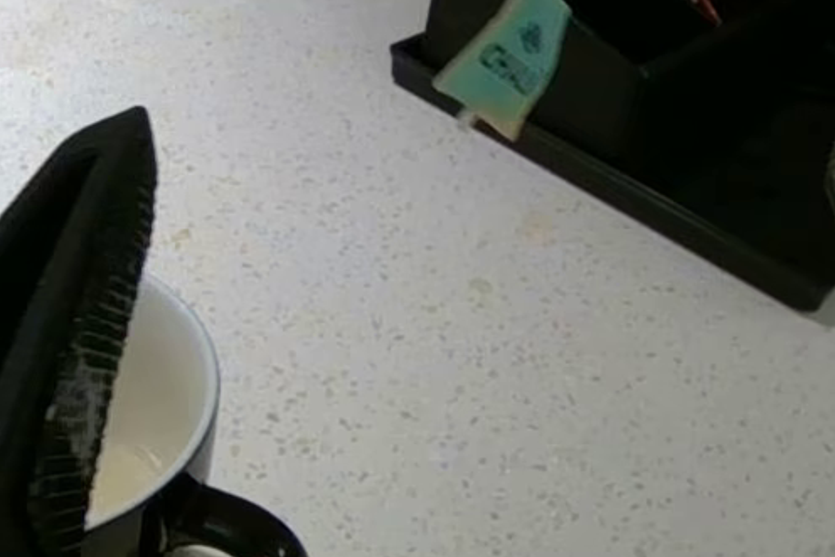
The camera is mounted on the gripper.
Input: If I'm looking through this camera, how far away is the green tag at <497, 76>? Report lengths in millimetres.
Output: 513 millimetres from the camera.
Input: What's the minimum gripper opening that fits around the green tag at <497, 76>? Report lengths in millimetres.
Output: About 38 millimetres, judging by the image.
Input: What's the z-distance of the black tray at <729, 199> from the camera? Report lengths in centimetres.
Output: I'd estimate 50.8 centimetres.
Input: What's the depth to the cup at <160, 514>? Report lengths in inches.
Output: 9.0 inches.
